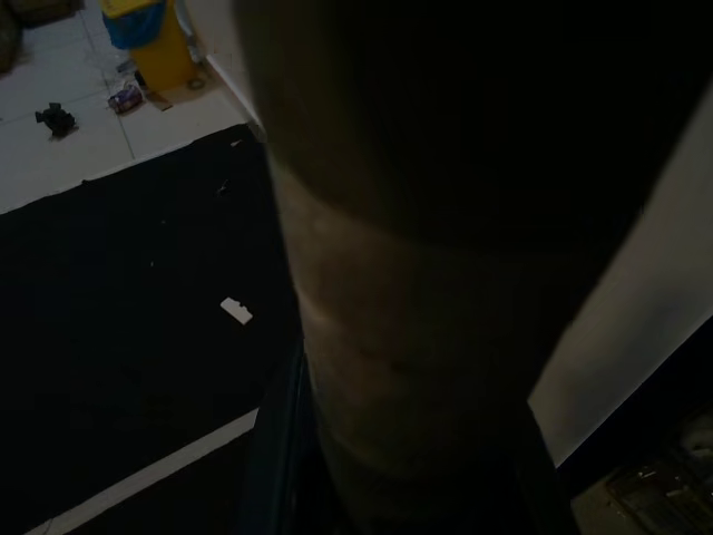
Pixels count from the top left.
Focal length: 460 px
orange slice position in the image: no orange slice in this image
greater camera distance (the yellow bin, the surface at (263, 414)): the yellow bin
measured depth of the surface at (535, 347): 0.056 m
thick dark cylinder pixel: (412, 336)
